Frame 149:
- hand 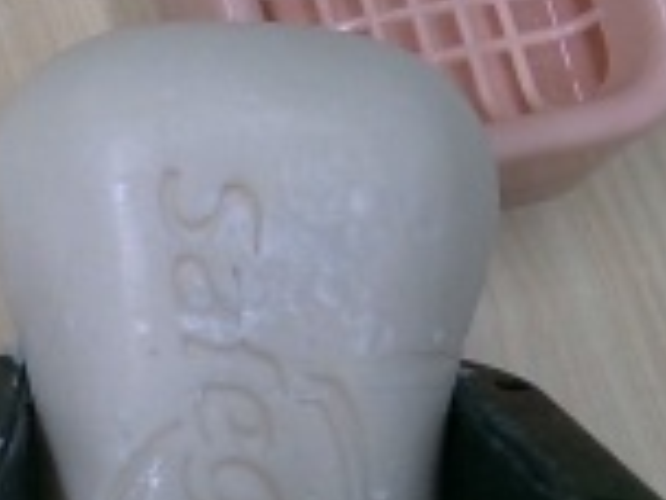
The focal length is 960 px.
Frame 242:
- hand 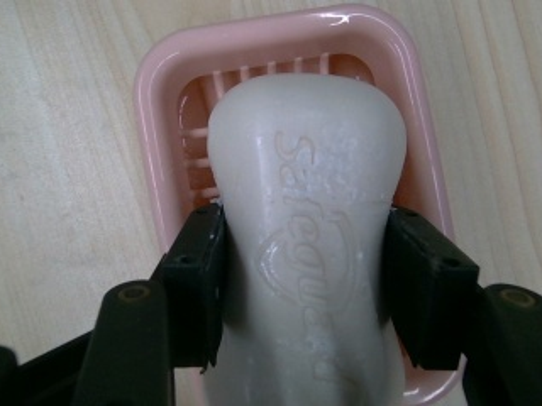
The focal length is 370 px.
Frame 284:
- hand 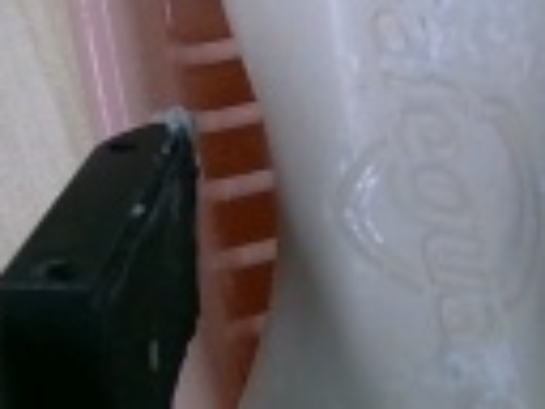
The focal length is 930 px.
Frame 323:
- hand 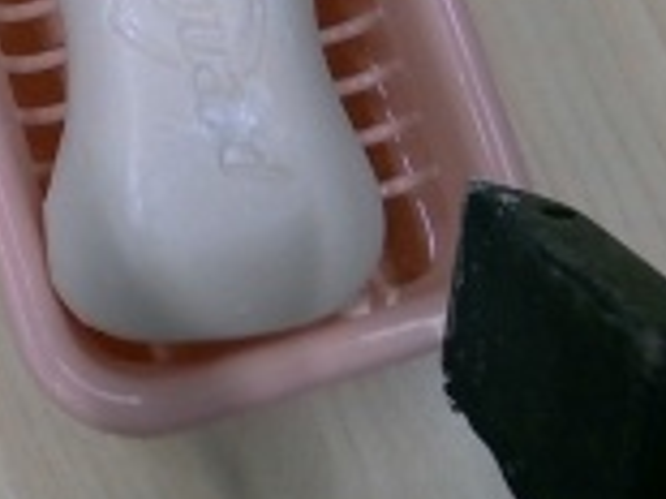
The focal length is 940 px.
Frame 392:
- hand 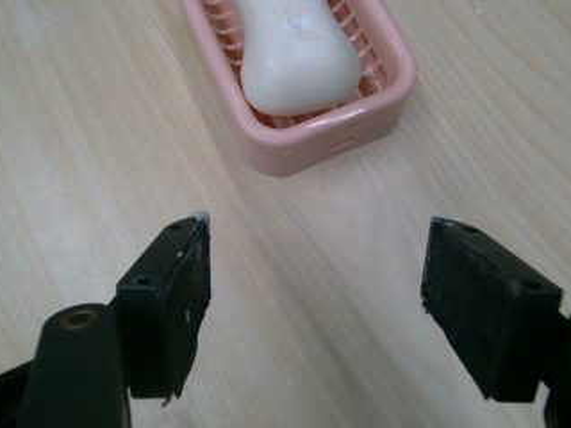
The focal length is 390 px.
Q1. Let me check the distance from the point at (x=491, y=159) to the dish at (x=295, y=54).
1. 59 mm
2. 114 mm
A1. 2

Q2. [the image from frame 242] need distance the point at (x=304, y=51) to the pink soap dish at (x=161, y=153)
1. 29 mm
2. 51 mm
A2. 2

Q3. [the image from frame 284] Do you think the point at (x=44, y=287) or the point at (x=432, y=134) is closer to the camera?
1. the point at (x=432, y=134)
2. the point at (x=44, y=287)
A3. 2

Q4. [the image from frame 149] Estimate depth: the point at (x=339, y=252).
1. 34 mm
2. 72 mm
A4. 2

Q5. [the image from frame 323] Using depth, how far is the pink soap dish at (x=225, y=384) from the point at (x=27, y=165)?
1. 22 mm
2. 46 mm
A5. 2

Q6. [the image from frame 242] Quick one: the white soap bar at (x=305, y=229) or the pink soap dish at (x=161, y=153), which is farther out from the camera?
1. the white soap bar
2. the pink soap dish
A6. 2

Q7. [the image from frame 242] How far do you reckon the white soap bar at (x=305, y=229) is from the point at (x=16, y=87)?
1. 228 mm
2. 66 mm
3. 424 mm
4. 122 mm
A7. 4

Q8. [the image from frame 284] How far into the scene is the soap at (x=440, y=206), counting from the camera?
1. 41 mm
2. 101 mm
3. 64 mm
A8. 2

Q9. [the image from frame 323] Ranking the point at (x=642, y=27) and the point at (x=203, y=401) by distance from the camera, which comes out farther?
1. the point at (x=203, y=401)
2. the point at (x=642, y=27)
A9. 2

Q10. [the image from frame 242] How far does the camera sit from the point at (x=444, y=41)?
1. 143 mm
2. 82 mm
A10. 1

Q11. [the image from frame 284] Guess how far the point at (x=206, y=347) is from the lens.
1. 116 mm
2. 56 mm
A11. 1

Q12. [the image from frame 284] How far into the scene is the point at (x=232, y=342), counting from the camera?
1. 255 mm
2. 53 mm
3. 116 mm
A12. 3

